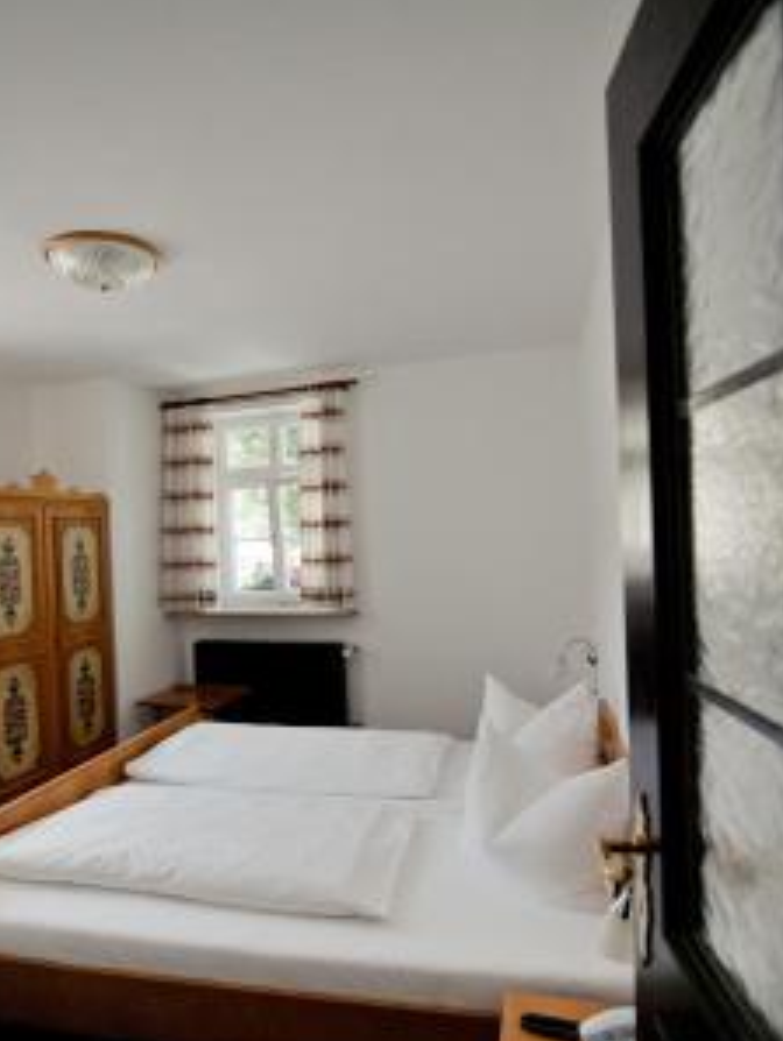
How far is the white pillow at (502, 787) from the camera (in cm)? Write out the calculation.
Edge pixels: (466, 835), (539, 768)
Physical size ≈ 29.8 cm
Apparent size = √((539 − 466)² + (835 − 768)²) = 99 px
Focal length ≈ 670 px
Distance = focal length × physical size ÷ apparent size = 670 × 29.8 ÷ 99 = 201.7 cm
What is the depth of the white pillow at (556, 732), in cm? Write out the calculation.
Edge pixels: (520, 754), (598, 699)
Physical size ≈ 32.8 cm
Apparent size = √((598 − 520)² + (754 − 699)²) = 95 px
Distance = focal length × physical size ÷ apparent size = 670 × 32.8 ÷ 95 = 231.3 cm
